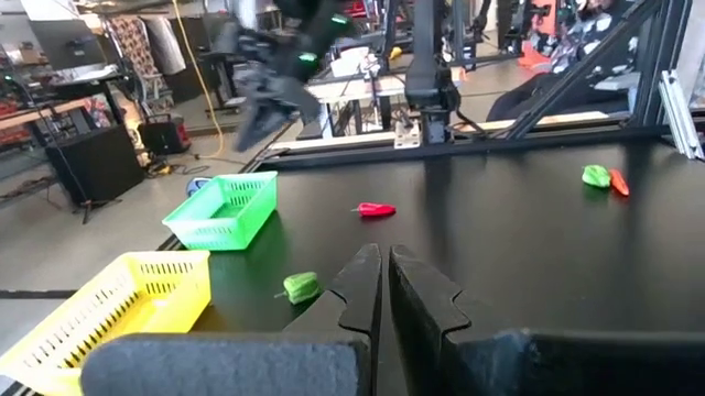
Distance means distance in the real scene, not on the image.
[request] How far is the point at (121, 235) away from the point at (397, 83)?
[reply] 2238mm
[request] Depth of the point at (397, 83) from the viewer?
[reply] 1613mm
[request] How far is the point at (122, 262) from me, looking through this camera?
[reply] 393mm
